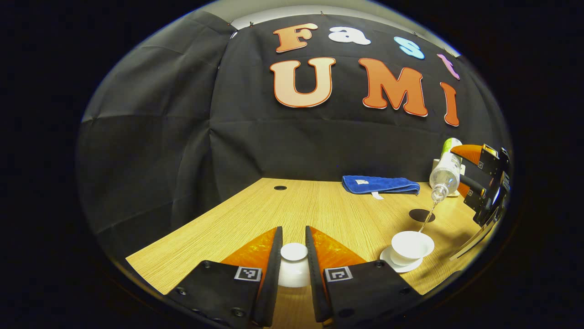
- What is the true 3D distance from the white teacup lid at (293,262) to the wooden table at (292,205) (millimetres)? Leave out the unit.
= 385
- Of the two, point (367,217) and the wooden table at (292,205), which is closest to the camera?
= point (367,217)
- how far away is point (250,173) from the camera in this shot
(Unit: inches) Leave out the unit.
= 30.3
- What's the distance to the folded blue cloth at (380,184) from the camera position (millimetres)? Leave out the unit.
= 577
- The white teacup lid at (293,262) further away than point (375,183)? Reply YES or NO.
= NO
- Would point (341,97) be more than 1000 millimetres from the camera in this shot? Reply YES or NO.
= NO
